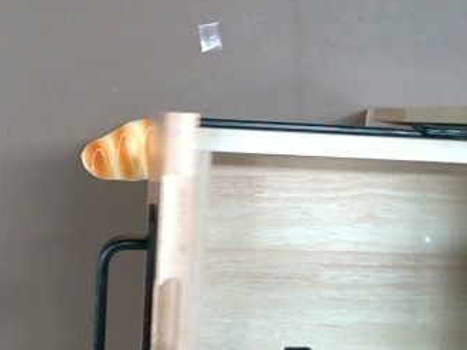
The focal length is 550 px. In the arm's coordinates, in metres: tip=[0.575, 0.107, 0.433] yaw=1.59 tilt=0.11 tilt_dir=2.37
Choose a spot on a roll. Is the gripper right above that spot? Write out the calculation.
Roll: at (119, 150)
Where the gripper would land: (113, 173)
Gap right in the picture ≈ 0.006 m
Gap up in the picture ≈ 0.023 m
Picture right, in the arm's axes = (cos(yaw), sin(yaw)) = (cos(1.59), sin(1.59)) = (-0.019, 1.000)
Picture up, in the arm's axes = (-sin(yaw), cos(yaw)) = (-1.000, -0.019)
Move = gap right * picture right + gap up * picture up = 0.006 * (-0.019, 1.000) + 0.023 * (-1.000, -0.019) = (-0.023, 0.006) m
Target = tip + move = (0.575, 0.107) + (-0.023, 0.006) = (0.552, 0.113) m
Length of the move = sqrt((-0.023)^2 + 0.006^2) = 0.024 m
Lined up (within 0.02 m)? 0.024 >= 0.02, so no
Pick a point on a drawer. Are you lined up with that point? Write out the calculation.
Drawer: at (353, 292)
Where the gripper would land: (113, 173)
Gap right in the picture ≈ 0.175 m
Gap up in the picture ≈ -0.070 m
Picture right, in the arm's axes = (cos(yaw), sin(yaw)) = (cos(1.59), sin(1.59)) = (-0.019, 1.000)
Picture up, in the arm's axes = (-sin(yaw), cos(yaw)) = (-1.000, -0.019)
Move = gap right * picture right + gap up * picture up = 0.175 * (-0.019, 1.000) + (-0.070) * (-1.000, -0.019) = (0.067, 0.176) m
Target = tip + move = (0.575, 0.107) + (0.067, 0.176) = (0.642, 0.283) m
Length of the move = sqrt(0.067^2 + 0.176^2) = 0.188 m
Lined up (within 0.02 m)? 0.188 >= 0.02, so no
